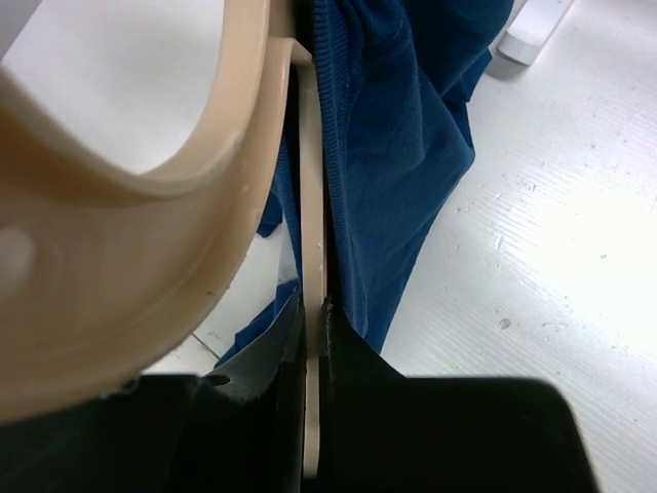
viewer distance to the point at <345, 126>:
13.9 centimeters
the point at <515, 225> camera distance:
30.3 centimeters
the point at <589, 390> range from camera:
27.3 centimeters
the point at <283, 156> depth from viewpoint:
11.7 centimeters
viewer distance to the point at <219, 112>:
8.7 centimeters
